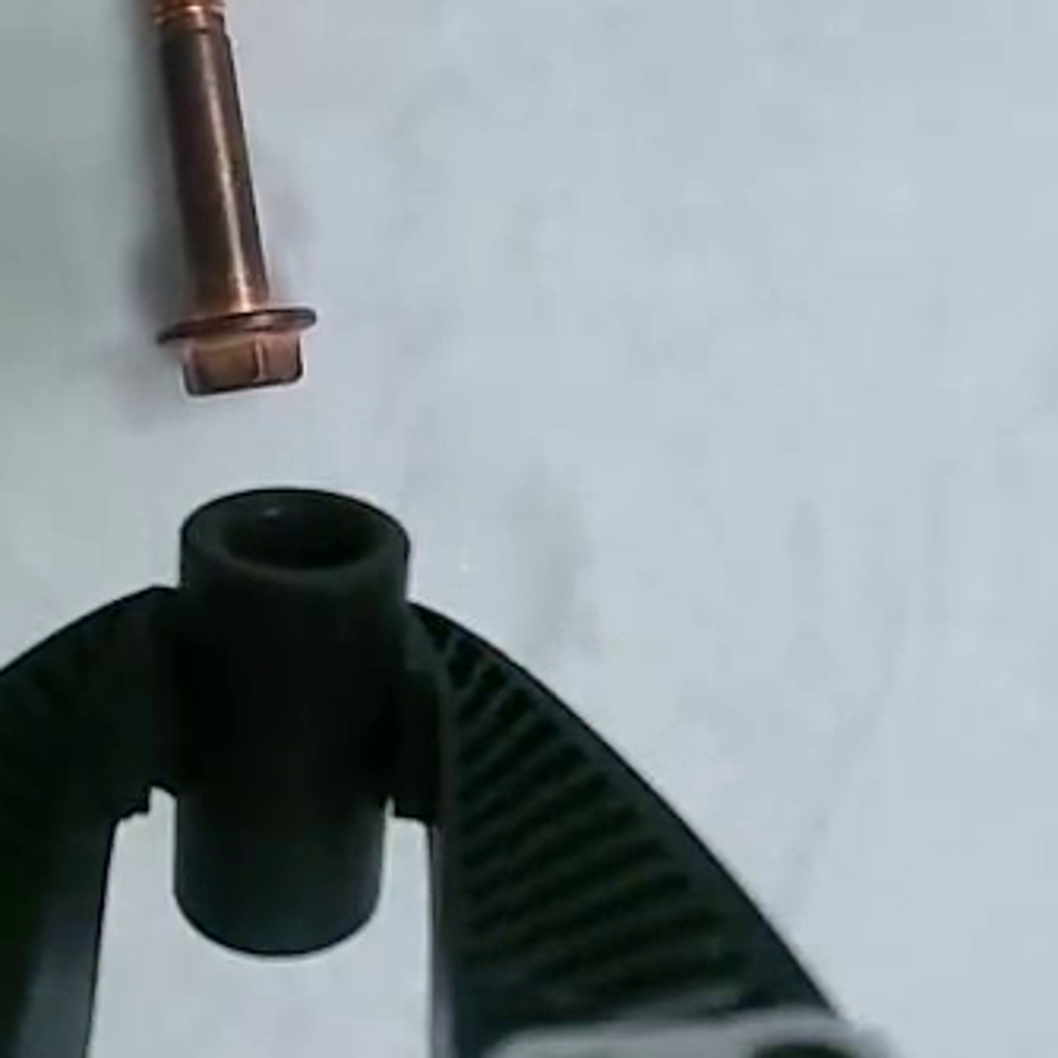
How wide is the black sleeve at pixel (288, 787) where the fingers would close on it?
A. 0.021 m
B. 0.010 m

A

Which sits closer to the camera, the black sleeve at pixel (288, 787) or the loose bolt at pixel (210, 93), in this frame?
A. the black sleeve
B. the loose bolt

A

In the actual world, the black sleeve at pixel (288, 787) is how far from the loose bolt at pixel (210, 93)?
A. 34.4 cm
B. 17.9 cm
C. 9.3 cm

C

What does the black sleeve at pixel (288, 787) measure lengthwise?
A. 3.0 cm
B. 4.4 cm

B

